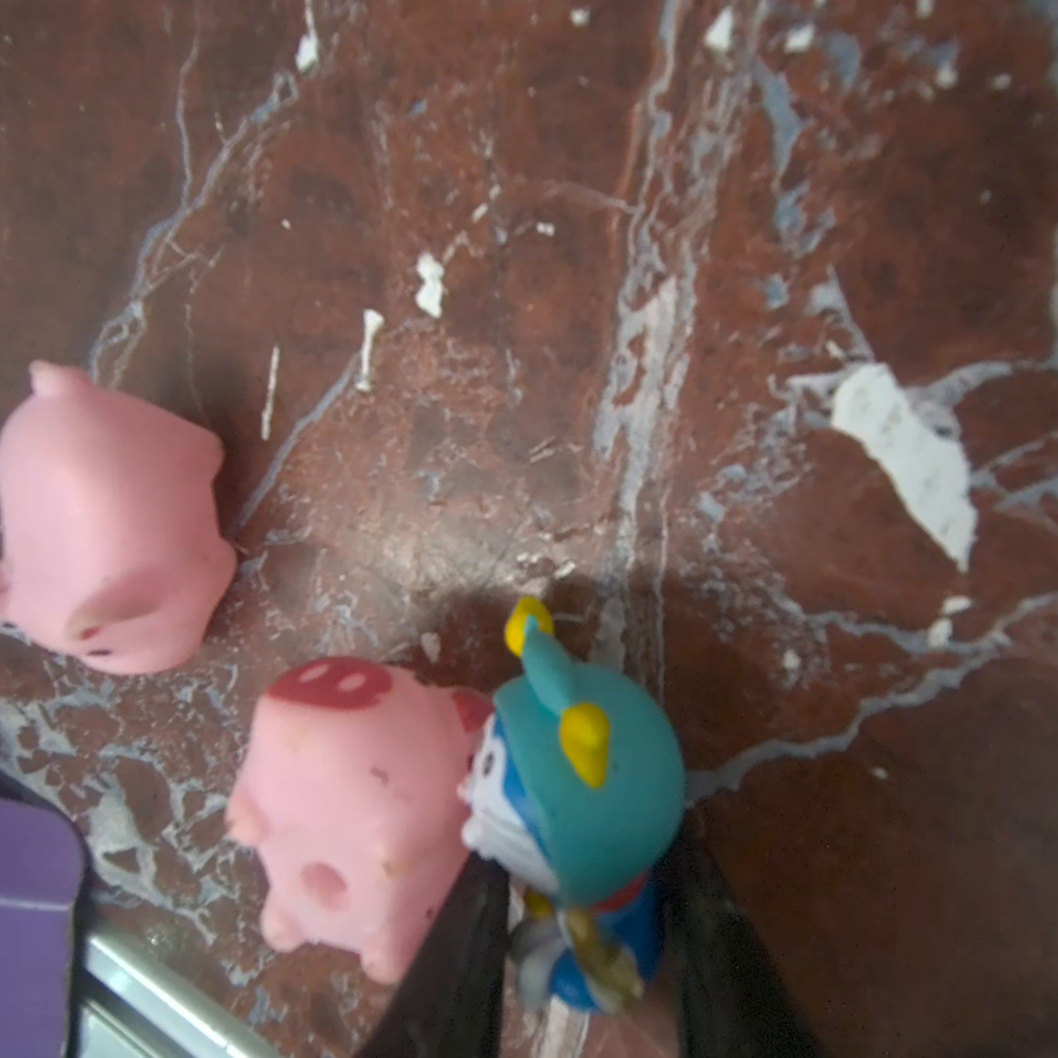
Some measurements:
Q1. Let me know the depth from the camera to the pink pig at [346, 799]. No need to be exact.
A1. 8 centimetres

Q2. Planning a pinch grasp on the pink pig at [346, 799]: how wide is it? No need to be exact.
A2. 3 centimetres

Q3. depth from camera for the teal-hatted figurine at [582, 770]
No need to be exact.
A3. 7 centimetres

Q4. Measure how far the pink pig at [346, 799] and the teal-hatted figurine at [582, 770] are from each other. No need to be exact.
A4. 3 centimetres

